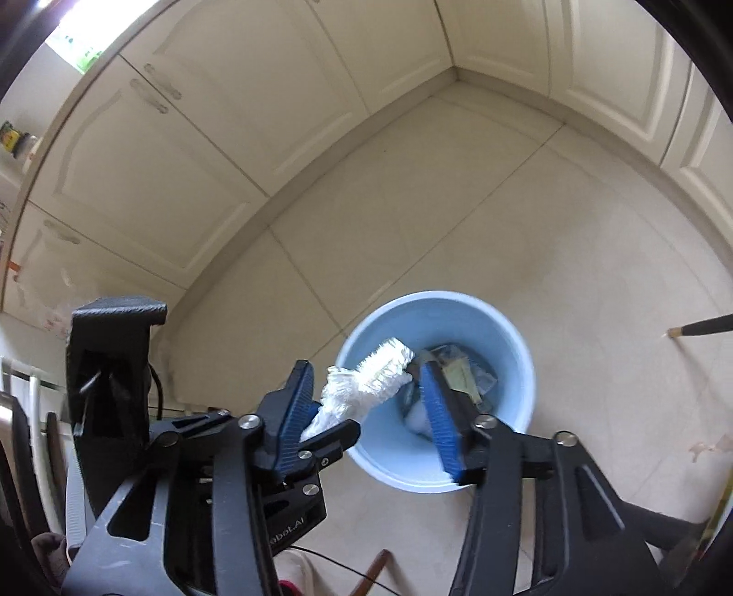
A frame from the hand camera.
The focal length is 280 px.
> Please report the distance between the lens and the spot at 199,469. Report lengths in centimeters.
~6 centimeters
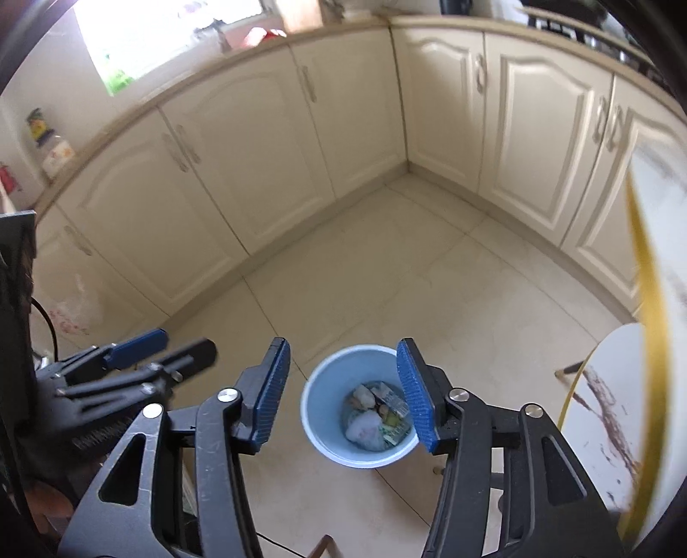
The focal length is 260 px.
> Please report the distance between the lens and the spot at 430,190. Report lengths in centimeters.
~107 centimeters
